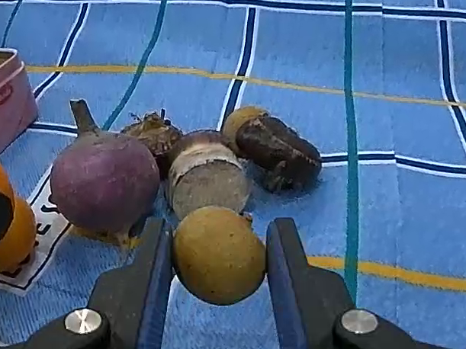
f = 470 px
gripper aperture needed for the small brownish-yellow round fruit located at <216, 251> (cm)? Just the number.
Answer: 2.2
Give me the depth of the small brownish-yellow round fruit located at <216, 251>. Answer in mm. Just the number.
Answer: 110
